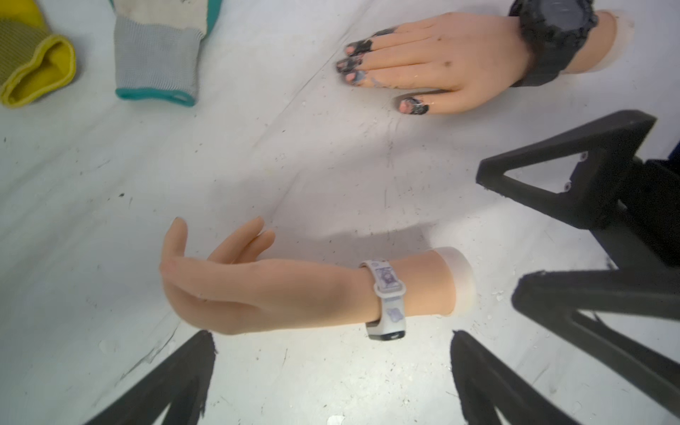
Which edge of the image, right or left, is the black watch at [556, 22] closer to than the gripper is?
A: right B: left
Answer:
A: right
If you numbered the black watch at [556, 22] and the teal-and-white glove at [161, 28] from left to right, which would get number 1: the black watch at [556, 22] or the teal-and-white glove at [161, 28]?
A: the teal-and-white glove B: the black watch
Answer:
A: the teal-and-white glove
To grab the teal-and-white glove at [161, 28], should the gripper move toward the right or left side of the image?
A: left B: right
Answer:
A: left
